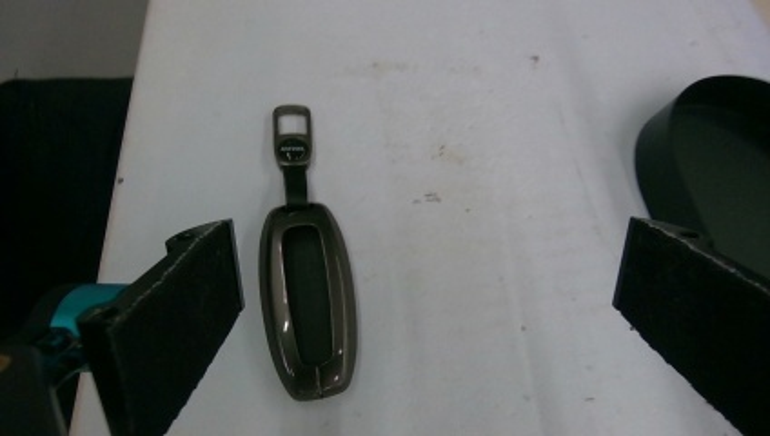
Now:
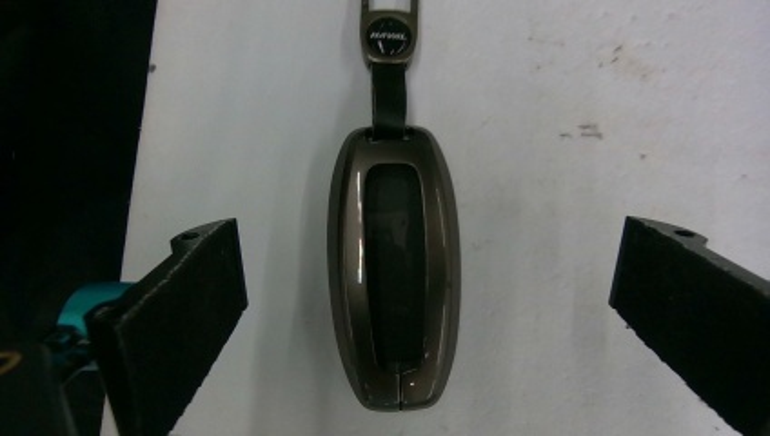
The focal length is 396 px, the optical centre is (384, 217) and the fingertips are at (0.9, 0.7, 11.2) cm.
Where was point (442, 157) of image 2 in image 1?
[334, 220]
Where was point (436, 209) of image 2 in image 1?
[332, 253]
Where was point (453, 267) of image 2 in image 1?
[348, 289]
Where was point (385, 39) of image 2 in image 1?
[291, 150]
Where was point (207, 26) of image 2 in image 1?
[163, 150]
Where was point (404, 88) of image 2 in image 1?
[305, 180]
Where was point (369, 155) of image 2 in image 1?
[285, 221]
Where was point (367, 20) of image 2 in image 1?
[278, 141]
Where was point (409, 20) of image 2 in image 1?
[306, 139]
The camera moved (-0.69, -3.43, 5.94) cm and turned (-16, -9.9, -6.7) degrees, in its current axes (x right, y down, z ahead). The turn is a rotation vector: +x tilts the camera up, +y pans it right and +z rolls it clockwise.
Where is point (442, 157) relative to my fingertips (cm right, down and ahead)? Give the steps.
Same point in image 1: (334, 220)
Lens distortion: small
Corrected for the turn = (334, 220) rotated by (16, 9.9, 6.7) degrees = (409, 105)
Shift in y = 105 − 157 = -52 px
Pixels from centre = 105 − 217 = -112 px
Depth = (focal length × move down − pixels from centre × move ahead) / shift = (396 × (-3.43) − (-112) × 5.94) / (-52) = (-1358.28 − (-665.28)) / (-52) = -693 / (-52) = 13.3 cm
Right of the camera = (x − centre x) × depth / focal length = (442 − 384) × 13.3 / 396 = 1.9 cm
Down from the camera = (y − centre y) × depth / focal length = (157 − 217) × 13.3 / 396 = -2.0 cm
From the fingertips = (right, down, depth) − fingertips = (1.9, -2.0, 13.3) − (0.9, 0.7, 11.2) = (1.0, -2.7, 2.1) cm
Is that point where the fingertips would close? no
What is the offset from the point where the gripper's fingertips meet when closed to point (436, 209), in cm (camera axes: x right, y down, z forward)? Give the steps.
Same point in image 1: (332, 253)
Lens distortion: small
Corrected for the turn = (332, 253) rotated by (16, 9.9, 6.7) degrees = (403, 139)
Shift in y = 139 − 209 = -70 px
Pixels from centre = 139 − 217 = -78 px
Depth = (focal length × move down − pixels from centre × move ahead) / shift = (396 × (-3.43) − (-78) × 5.94) / (-70) = (-1358.28 − (-463.32)) / (-70) = -894.96 / (-70) = 12.8 cm
Right of the camera = (x − centre x) × depth / focal length = (436 − 384) × 12.8 / 396 = 1.7 cm
Down from the camera = (y − centre y) × depth / focal length = (209 − 217) × 12.8 / 396 = -0.3 cm
From the fingertips = (right, down, depth) − fingertips = (1.7, -0.3, 12.8) − (0.9, 0.7, 11.2) = (0.8, -1.0, 1.6) cm
Is that point where the fingertips would close? no
